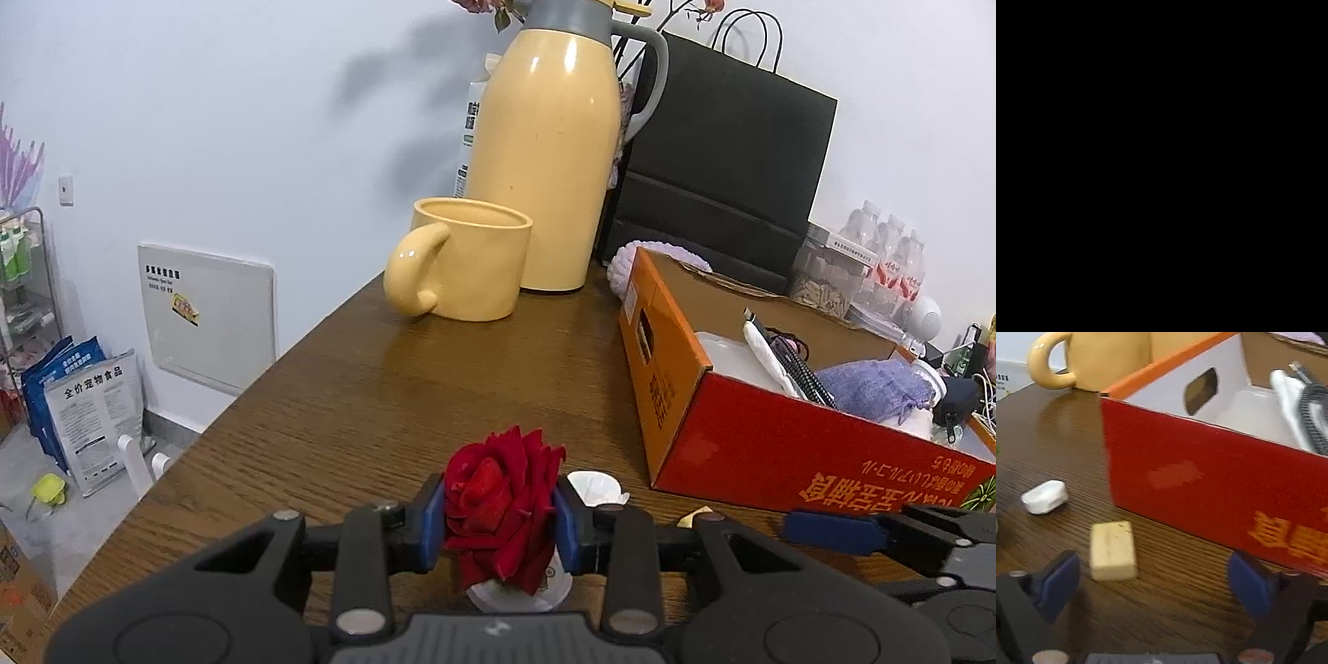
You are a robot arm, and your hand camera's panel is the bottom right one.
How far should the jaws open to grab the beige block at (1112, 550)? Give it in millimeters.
approx. 23 mm
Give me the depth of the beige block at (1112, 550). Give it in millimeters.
approx. 170 mm
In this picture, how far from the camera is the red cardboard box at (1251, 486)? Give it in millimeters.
approx. 153 mm
